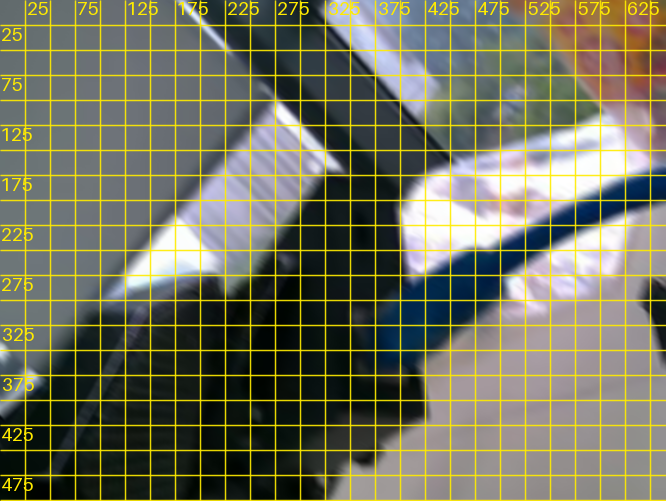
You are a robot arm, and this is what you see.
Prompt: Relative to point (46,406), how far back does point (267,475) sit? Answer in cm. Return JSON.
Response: {"value_cm": 9.0}

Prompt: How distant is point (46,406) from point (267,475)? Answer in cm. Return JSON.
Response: {"value_cm": 9.9}

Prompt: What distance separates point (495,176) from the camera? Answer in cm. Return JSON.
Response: {"value_cm": 55.0}

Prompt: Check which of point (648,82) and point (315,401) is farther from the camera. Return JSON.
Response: {"value": "point (648,82)"}

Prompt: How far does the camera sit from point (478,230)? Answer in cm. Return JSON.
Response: {"value_cm": 51.1}

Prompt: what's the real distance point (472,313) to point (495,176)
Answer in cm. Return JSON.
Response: {"value_cm": 47.0}

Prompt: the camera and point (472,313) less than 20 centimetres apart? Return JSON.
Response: {"value": true}

